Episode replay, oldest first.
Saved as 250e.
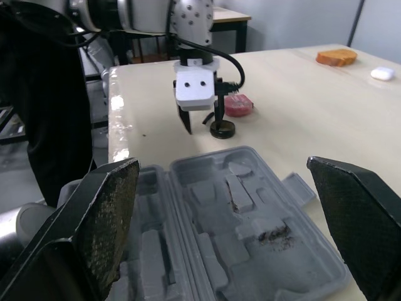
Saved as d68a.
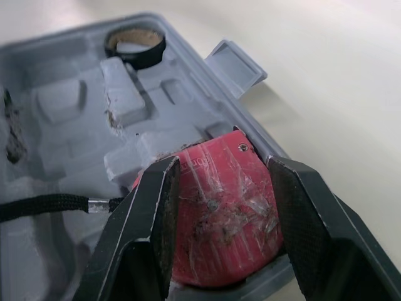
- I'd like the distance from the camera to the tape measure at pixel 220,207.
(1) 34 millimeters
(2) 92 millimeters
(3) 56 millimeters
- (2)
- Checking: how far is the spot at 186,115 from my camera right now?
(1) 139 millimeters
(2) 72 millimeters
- (1)
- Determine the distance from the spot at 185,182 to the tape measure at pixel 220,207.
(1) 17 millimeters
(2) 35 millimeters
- (1)
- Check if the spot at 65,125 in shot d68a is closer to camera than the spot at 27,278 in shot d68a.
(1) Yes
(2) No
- (2)
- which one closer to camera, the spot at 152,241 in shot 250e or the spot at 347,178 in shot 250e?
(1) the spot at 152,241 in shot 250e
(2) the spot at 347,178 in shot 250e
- (2)
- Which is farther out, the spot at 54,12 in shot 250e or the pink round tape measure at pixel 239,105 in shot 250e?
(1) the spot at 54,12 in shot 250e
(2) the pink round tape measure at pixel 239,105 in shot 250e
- (2)
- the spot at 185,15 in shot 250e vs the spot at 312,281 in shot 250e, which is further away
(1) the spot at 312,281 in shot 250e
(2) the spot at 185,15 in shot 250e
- (2)
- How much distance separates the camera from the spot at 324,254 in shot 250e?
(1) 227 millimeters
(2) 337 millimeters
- (1)
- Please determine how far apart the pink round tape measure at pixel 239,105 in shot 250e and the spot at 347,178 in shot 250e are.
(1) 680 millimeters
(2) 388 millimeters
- (2)
